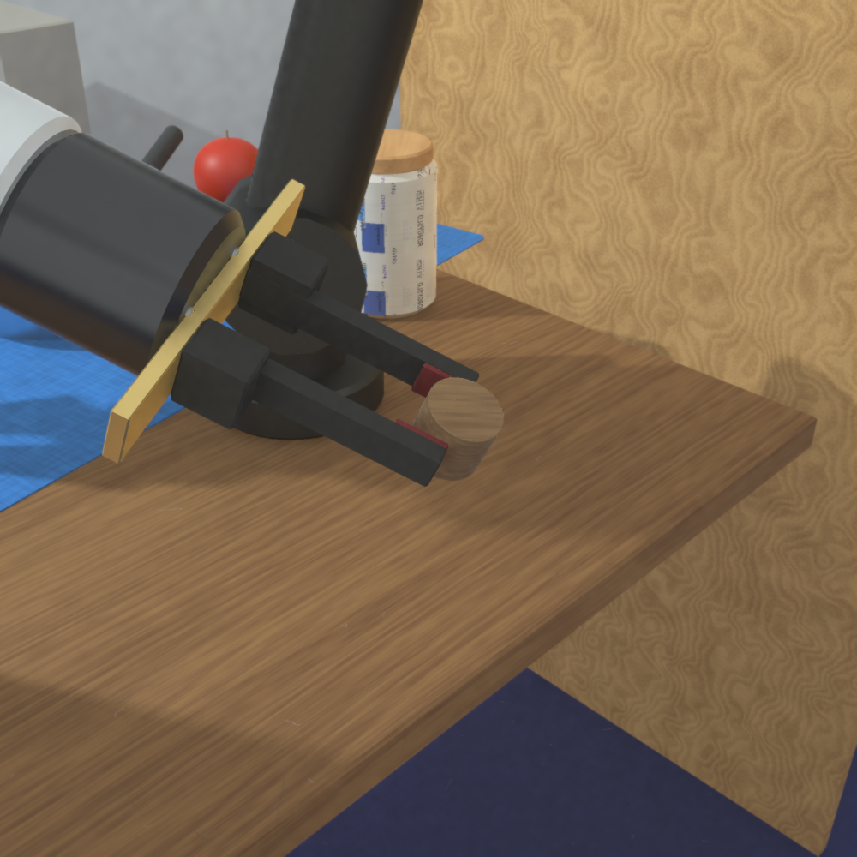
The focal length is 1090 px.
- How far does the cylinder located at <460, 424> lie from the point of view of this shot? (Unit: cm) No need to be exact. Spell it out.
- thirty-five centimetres
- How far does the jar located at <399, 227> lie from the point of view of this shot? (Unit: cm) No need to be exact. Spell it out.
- ninety-two centimetres
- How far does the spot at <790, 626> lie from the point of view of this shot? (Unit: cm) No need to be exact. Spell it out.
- one hundred twenty-nine centimetres
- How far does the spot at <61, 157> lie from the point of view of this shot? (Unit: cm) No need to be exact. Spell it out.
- thirty-three centimetres
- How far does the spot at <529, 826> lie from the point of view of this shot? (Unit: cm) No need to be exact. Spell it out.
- one hundred forty-four centimetres
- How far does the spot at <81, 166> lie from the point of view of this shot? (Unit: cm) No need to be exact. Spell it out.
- thirty-three centimetres
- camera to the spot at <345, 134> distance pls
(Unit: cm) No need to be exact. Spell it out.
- seventy-one centimetres
